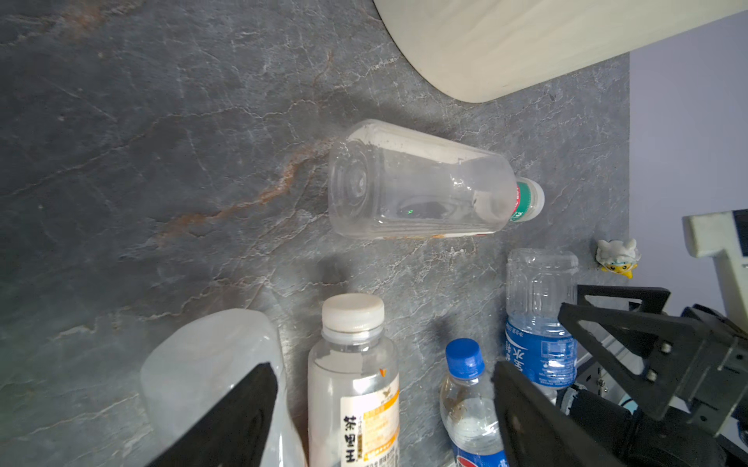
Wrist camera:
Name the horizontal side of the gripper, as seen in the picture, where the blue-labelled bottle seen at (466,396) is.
right
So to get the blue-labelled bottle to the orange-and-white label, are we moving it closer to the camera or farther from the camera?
closer
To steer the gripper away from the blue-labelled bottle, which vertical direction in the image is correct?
up
